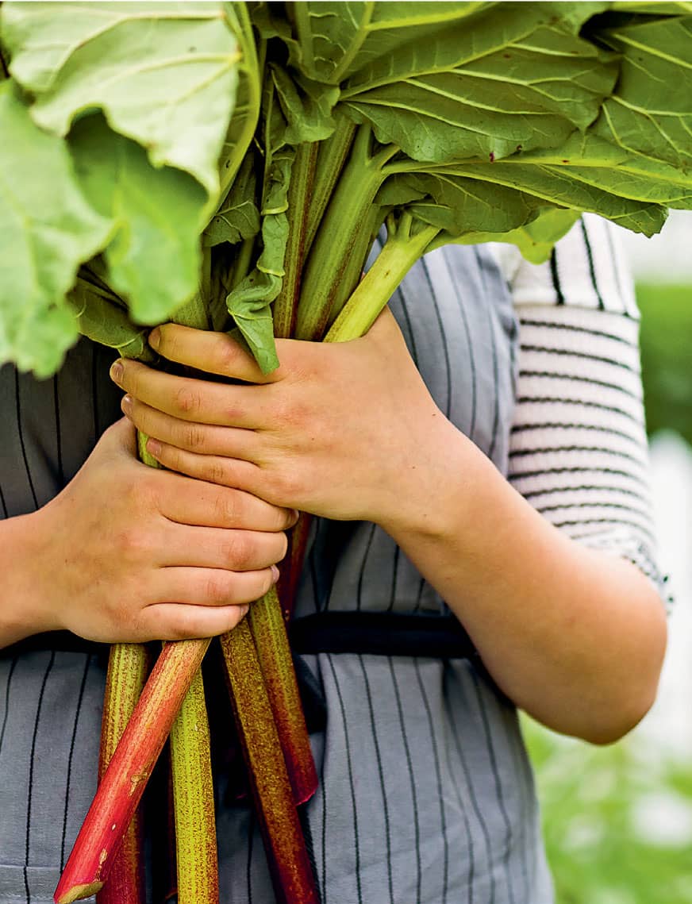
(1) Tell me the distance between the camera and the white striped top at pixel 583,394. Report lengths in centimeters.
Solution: 80.2 cm
